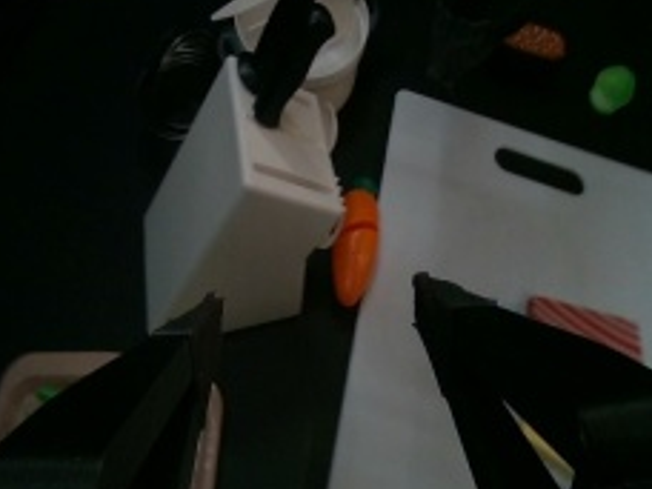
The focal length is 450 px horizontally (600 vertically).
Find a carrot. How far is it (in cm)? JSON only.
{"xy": [358, 241], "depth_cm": 33.5}
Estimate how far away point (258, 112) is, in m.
0.237
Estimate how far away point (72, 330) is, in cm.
31.9
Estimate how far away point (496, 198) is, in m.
0.398
